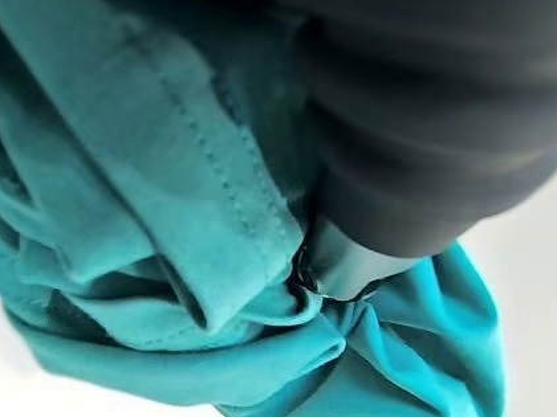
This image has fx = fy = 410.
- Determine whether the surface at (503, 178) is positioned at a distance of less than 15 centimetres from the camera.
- Yep
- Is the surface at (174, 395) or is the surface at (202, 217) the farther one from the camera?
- The surface at (174, 395)
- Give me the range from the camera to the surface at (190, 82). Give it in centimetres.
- Approximately 8.8 centimetres
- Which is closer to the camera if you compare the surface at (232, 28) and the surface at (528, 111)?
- The surface at (528, 111)
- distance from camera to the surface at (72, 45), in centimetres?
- Approximately 8.9 centimetres
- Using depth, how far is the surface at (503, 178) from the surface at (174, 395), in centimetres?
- Approximately 9.8 centimetres
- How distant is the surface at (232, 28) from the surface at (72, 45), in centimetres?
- Approximately 3.4 centimetres
